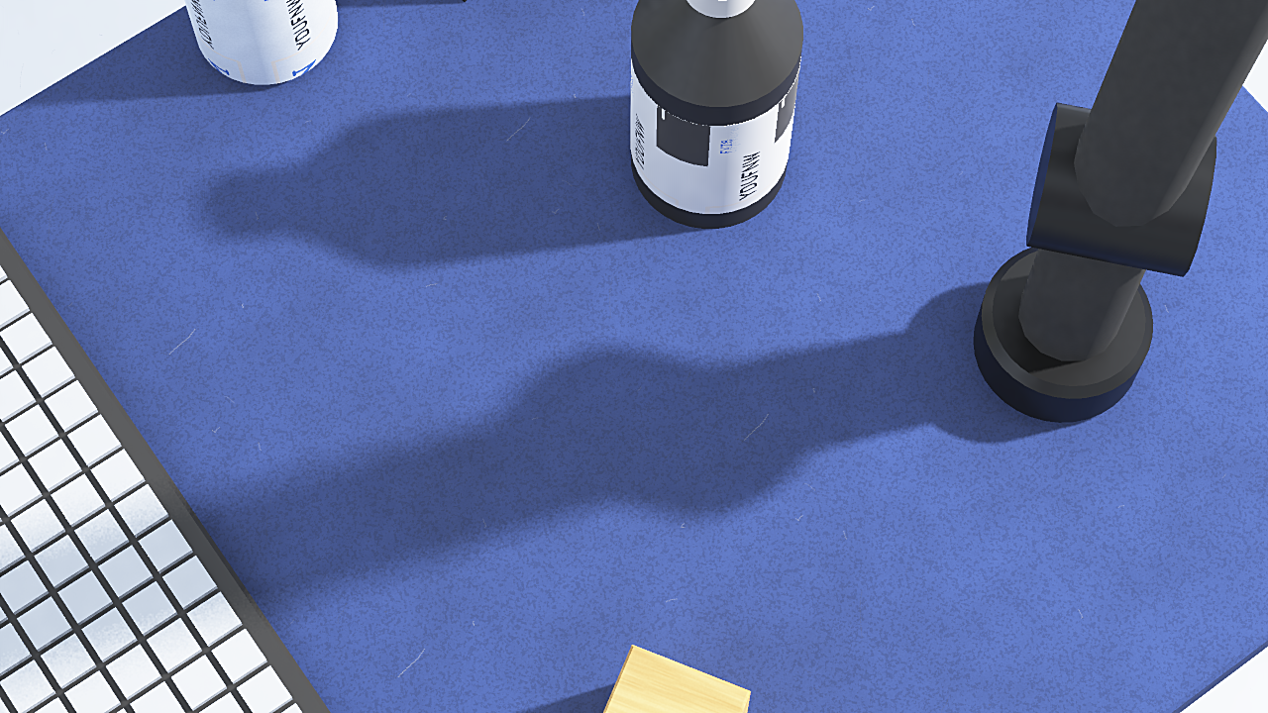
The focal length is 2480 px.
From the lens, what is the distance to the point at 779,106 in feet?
3.319

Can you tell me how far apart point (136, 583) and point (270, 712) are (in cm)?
7.8

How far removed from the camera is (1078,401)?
1031mm

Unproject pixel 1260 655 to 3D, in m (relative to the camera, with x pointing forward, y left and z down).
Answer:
(1.961, -0.495, 0.236)

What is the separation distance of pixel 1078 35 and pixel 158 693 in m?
0.502

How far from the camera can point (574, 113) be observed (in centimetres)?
111.4

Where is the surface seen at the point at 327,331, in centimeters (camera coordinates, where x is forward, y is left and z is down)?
(107.2, 13.2, -1.1)

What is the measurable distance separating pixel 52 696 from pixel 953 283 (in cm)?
41.8

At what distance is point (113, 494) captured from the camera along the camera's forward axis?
1025 millimetres

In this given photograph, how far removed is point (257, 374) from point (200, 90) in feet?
0.468

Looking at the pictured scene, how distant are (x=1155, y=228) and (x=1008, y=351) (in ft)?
0.449

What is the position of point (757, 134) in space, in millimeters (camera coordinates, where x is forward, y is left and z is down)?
(1020, -51, -91)

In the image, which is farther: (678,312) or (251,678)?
(678,312)

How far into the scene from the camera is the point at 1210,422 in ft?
3.467

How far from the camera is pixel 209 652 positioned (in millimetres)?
1002

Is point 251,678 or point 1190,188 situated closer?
point 1190,188

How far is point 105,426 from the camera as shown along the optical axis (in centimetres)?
103.6

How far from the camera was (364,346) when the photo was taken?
3.508 ft

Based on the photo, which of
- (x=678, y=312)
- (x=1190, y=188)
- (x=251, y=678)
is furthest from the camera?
(x=678, y=312)

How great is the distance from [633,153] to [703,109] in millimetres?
93

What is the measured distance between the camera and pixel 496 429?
3.460 ft

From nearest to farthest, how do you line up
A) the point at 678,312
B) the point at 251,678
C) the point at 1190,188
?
the point at 1190,188 → the point at 251,678 → the point at 678,312
